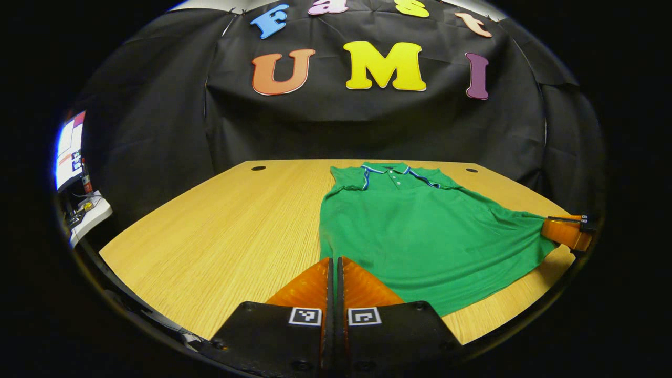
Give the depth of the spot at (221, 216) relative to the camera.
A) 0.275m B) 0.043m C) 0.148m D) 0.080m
A
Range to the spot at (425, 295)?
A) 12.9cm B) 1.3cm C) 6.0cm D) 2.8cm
A
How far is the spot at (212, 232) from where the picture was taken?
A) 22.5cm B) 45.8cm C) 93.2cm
A
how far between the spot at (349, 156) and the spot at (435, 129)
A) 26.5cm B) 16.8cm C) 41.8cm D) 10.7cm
C
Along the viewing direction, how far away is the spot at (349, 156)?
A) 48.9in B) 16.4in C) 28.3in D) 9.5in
C
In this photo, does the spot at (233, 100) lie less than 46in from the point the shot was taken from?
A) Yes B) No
A
